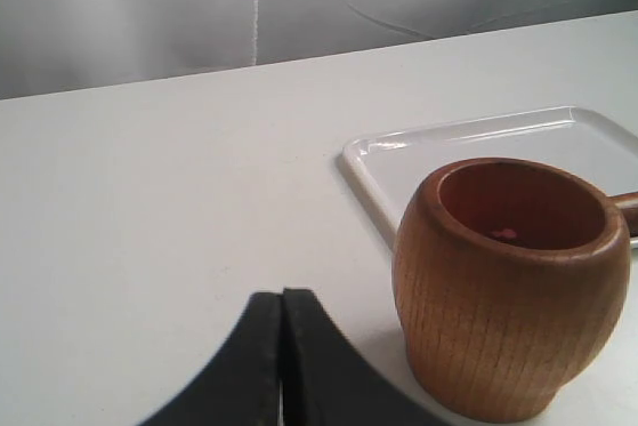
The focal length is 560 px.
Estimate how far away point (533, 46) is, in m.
0.63
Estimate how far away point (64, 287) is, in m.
0.40
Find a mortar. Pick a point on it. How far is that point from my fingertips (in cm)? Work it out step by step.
Where the fingertips would meet: at (283, 354), depth ≈ 12.0 cm
Mortar: at (513, 283), depth ≈ 21.9 cm
Ahead = object depth − fingertip depth = 21.9 − 12.0 = 9.9 cm
Right of the fingertips ≈ 9.1 cm
Down from the fingertips ≈ -0.1 cm
Straight-line distance = √(ahead² + right² + down²) = √(9.9² + 9.1² + (-0.1)²) = 13.4 cm
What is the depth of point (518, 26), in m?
0.77
